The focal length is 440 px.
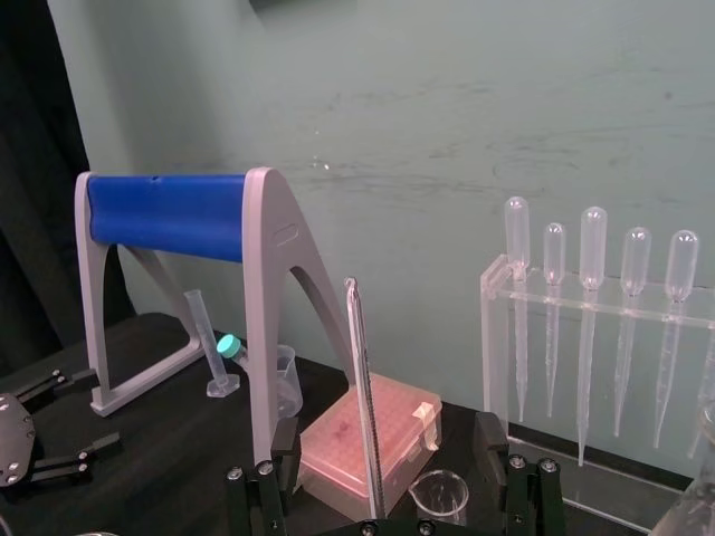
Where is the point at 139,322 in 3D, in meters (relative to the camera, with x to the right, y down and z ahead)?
(-0.387, 0.082, 0.761)

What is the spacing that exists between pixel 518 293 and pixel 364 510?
0.669ft

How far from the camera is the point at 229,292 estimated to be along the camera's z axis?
1108 mm

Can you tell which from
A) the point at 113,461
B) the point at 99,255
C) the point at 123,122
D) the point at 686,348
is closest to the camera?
the point at 113,461

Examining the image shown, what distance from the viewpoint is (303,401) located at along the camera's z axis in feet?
1.678

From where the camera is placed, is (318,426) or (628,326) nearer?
(628,326)

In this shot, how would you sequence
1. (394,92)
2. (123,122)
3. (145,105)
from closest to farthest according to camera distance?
(394,92), (145,105), (123,122)

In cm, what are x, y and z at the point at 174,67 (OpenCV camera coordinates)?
(-38.9, -43.2, 90.8)

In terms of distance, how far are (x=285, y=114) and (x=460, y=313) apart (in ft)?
1.528

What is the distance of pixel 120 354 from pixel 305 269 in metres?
0.455

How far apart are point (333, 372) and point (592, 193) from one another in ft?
1.286

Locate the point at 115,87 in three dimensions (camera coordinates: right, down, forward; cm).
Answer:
(-60.0, -45.8, 106.3)

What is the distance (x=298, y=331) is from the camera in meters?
1.002

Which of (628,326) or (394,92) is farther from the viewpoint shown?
(394,92)

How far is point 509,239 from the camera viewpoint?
0.985ft

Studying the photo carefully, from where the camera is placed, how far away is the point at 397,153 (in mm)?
683

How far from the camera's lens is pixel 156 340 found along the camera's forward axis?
2.270ft

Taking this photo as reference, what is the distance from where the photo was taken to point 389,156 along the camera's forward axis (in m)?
0.694

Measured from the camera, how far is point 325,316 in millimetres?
418

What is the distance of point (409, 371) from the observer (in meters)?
0.848

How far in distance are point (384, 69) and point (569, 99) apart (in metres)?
0.263

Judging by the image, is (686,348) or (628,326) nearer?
(628,326)

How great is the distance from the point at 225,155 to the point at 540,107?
2.106 feet
